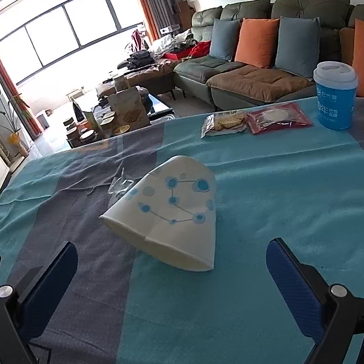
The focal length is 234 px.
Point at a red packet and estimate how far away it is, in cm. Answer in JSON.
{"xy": [279, 117], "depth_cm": 28.5}
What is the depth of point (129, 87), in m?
1.811
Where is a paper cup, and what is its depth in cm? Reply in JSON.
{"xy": [169, 216], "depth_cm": 16.9}
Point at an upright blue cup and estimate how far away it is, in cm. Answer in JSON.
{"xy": [335, 94], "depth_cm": 21.0}
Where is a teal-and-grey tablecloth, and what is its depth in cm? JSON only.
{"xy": [302, 219], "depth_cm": 17.1}
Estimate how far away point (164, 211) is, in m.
0.172
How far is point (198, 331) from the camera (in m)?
0.132
